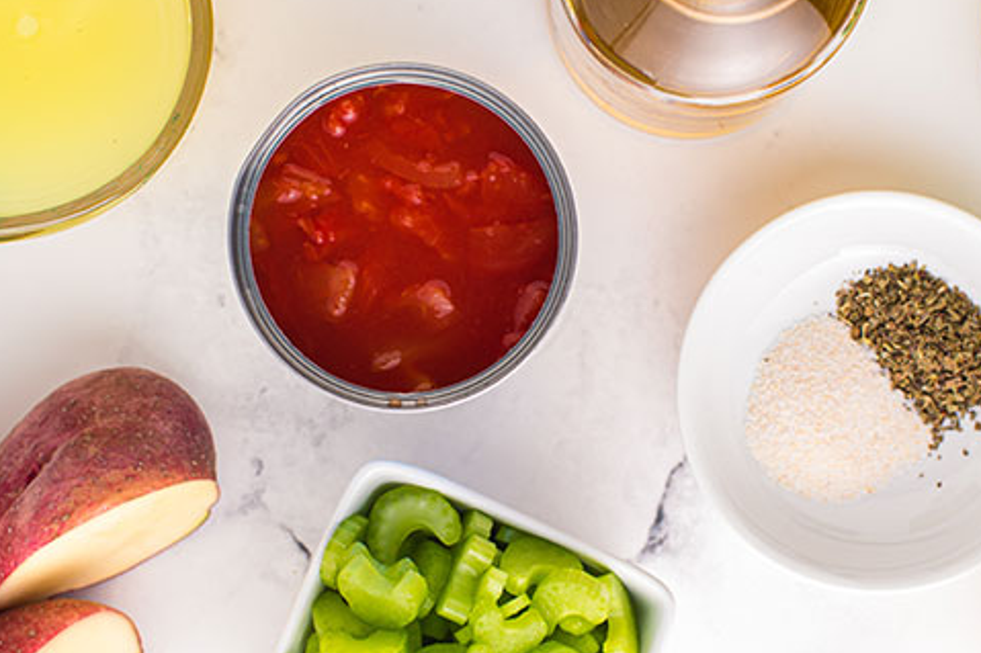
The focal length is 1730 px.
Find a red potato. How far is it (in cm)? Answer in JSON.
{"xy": [91, 486], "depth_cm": 40.0}
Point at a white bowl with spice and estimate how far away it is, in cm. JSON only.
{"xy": [877, 389], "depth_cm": 45.0}
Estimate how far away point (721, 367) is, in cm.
44.9
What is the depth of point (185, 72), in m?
0.406
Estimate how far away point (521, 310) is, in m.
0.416
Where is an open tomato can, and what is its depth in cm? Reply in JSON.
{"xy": [402, 236], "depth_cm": 41.2}
